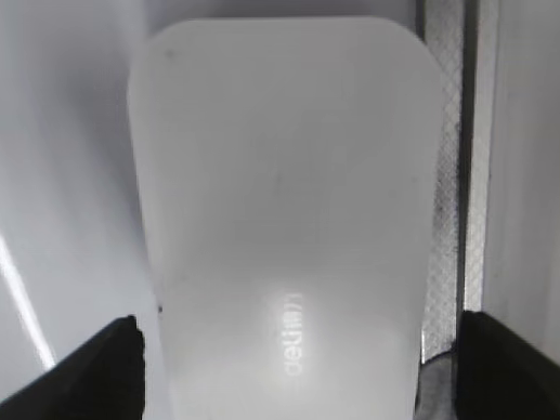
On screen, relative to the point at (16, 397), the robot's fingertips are higher.
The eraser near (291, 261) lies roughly 0.021 m from the fingertips.
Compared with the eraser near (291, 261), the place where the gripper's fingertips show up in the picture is lower.
